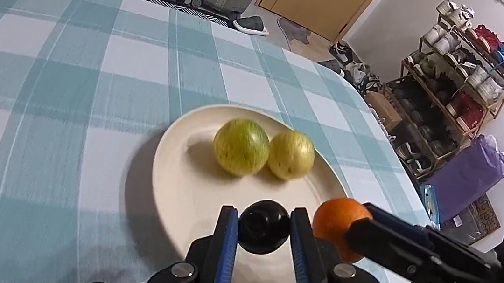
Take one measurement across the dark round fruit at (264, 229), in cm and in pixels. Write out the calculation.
Real size ≈ 2.6 cm
Edge pixels: (264, 200), (264, 254)
Size in pixels = 254 - 200 = 54 px
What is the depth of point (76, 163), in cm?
18.5
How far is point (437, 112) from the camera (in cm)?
159.7
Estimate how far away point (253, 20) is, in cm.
162.7
